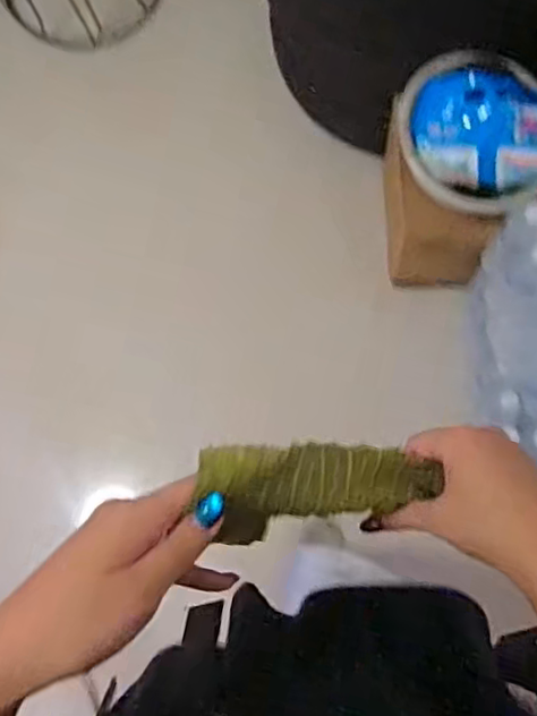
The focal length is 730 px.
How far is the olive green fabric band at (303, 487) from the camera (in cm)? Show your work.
Edges: (192, 497), (444, 487)
True span ≈ 13.8 cm
Apparent span = √((444 - 192)² + (497 - 487)²) = 252 px
Depth = focal length · true span / apparent span = 730 · 13.8 / 252 = 40.0 cm
